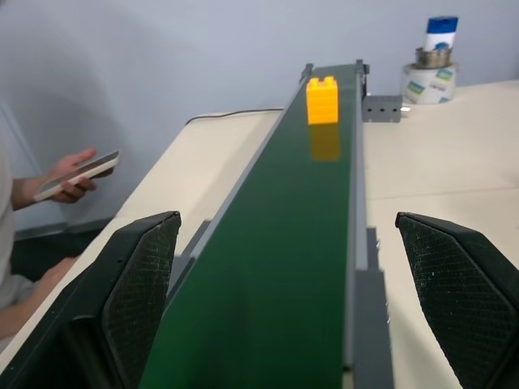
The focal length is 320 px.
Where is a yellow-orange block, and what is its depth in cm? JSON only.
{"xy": [321, 92], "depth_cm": 32.0}
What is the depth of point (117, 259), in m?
0.067
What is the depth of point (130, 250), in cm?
7.0
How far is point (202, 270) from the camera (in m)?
0.176
